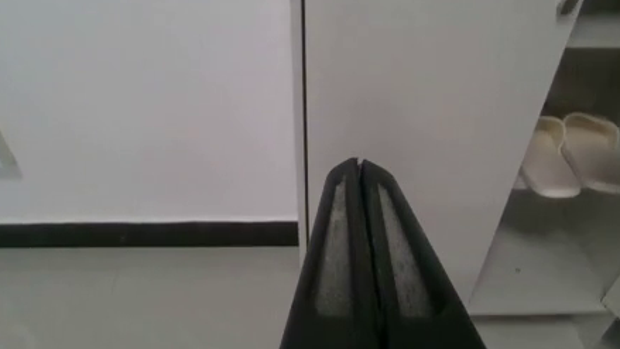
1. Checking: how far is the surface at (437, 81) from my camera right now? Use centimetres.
50.6 centimetres.
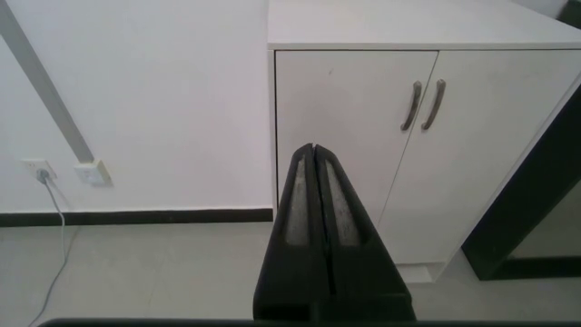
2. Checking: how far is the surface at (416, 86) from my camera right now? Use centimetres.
53.3 centimetres.
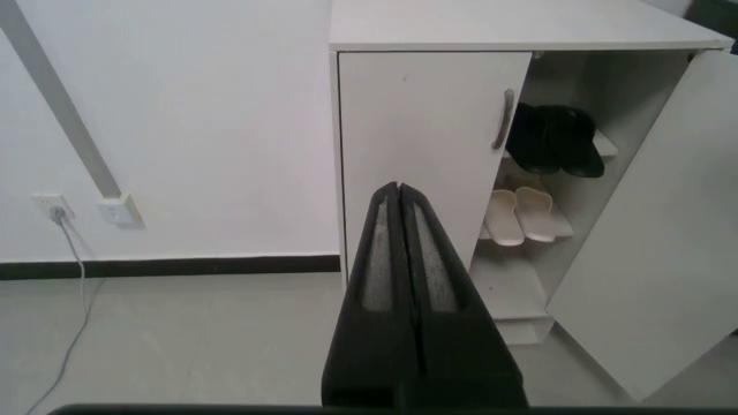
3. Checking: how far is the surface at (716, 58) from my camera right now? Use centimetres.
54.6 centimetres.
